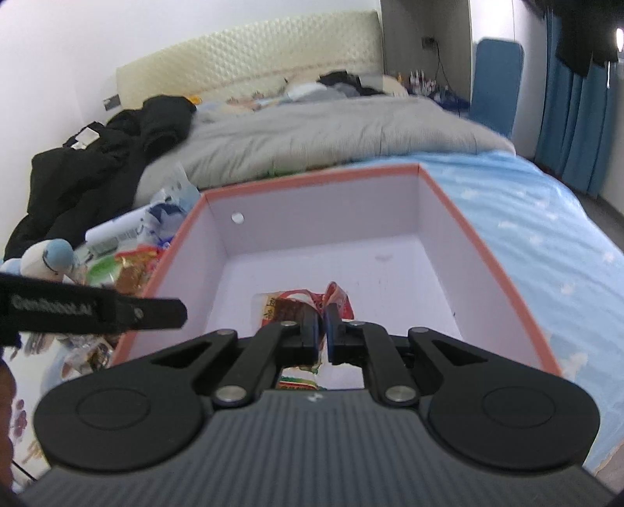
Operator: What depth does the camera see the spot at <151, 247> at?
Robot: approximately 38 cm
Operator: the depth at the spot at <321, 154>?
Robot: approximately 64 cm
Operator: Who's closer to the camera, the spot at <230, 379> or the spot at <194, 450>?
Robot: the spot at <194, 450>
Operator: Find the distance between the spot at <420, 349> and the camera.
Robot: approximately 8 cm
